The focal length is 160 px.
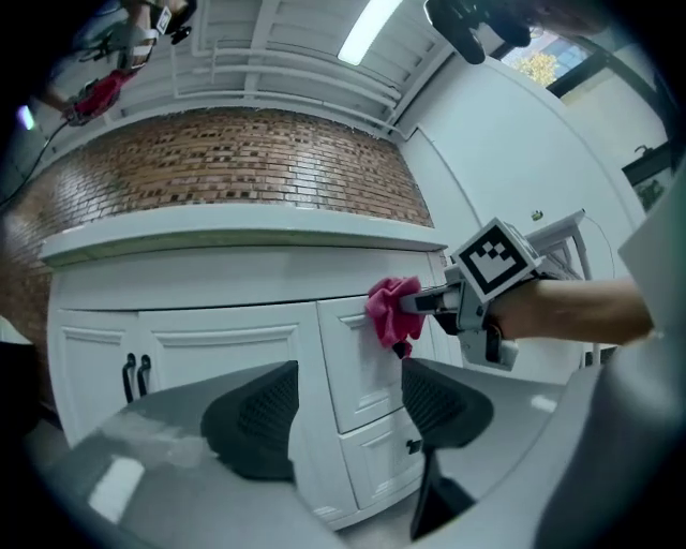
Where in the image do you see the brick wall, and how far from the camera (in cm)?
(237, 183), 73.3 cm

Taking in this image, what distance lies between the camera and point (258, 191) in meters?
0.77

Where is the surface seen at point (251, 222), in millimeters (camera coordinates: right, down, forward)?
(-135, -77, 206)

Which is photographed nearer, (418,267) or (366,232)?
(366,232)

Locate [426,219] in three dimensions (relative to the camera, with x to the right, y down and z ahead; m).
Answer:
(0.698, -0.498, 1.282)

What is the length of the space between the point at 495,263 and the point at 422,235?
24.1 centimetres

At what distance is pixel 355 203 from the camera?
39.77 inches

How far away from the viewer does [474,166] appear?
89.1 centimetres

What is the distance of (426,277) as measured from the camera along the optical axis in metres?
0.36

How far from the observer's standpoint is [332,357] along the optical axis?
23.4 centimetres

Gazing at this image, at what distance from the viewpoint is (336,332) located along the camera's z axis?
0.812 feet

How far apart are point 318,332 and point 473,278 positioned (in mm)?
215

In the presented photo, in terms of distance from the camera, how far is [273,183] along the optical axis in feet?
2.69

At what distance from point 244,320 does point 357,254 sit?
22.2cm

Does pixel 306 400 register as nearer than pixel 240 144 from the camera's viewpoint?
Yes

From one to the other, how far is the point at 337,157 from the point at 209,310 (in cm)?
134.0

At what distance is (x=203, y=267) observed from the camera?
19.9 cm

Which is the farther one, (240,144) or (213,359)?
(240,144)
